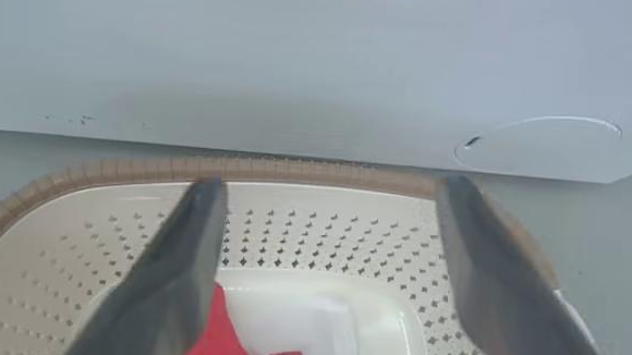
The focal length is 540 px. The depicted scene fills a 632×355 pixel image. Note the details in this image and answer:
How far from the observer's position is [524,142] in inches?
15.18

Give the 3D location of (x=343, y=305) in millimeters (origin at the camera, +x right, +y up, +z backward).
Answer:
(21, -98, -413)

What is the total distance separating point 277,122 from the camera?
37.0 centimetres

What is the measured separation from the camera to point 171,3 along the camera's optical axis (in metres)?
0.256

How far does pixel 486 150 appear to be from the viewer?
404 millimetres

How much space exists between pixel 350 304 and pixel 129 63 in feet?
0.770

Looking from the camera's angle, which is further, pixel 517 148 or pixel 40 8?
pixel 517 148

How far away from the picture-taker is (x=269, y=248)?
37.5 cm

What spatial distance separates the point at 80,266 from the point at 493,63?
0.862 feet

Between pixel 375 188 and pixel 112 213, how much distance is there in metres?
0.147

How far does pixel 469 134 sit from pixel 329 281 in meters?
0.150

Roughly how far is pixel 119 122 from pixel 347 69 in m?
0.173

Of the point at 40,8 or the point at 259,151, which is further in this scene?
the point at 259,151

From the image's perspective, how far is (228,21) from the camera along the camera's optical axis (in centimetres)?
26.5

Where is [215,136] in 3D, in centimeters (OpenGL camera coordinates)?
(-7.4, 2.9, -39.5)

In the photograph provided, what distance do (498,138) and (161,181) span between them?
0.771 feet

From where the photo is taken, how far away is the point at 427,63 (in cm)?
29.3

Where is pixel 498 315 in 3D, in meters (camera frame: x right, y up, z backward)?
(0.027, -0.021, -0.079)

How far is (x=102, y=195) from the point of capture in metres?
0.288

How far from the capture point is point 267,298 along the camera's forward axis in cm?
40.7

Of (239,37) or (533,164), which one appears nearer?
(239,37)
